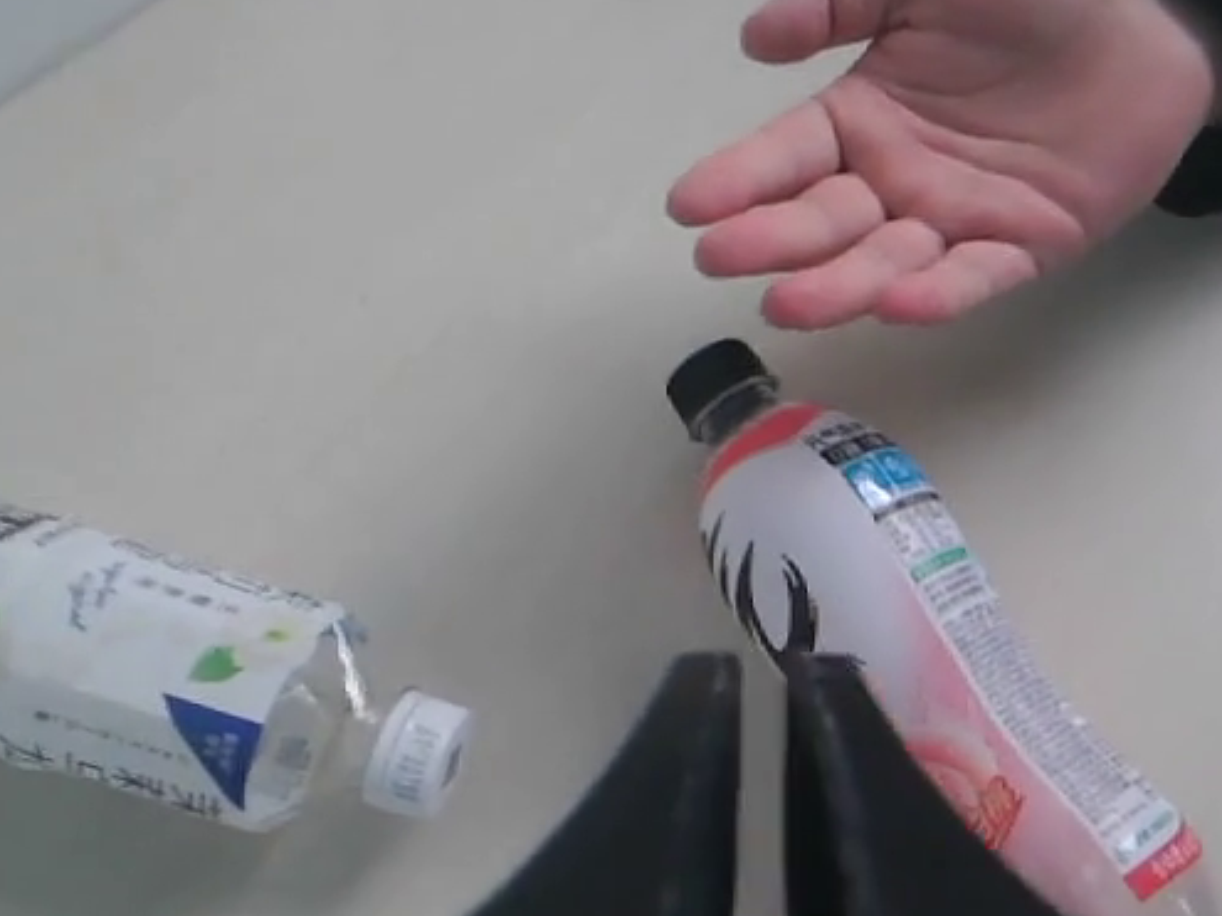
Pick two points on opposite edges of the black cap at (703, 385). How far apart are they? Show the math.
Physical size ~ 2.8 cm
Opposite edges: (675, 405), (753, 353)
Size in the image = sqrt((753 - 675)**2 + (405 - 353)**2) = 94 px
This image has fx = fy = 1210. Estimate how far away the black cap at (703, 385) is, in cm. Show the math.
Depth = focal length * physical size / size in the image = 1210 * 2.8 / 94 = 36.0 cm
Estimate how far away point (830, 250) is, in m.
0.30
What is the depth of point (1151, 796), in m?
0.30
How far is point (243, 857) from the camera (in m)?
0.34
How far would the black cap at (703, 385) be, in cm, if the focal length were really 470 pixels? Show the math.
Depth = focal length * physical size / size in the image = 470 * 2.8 / 94 = 14.0 cm
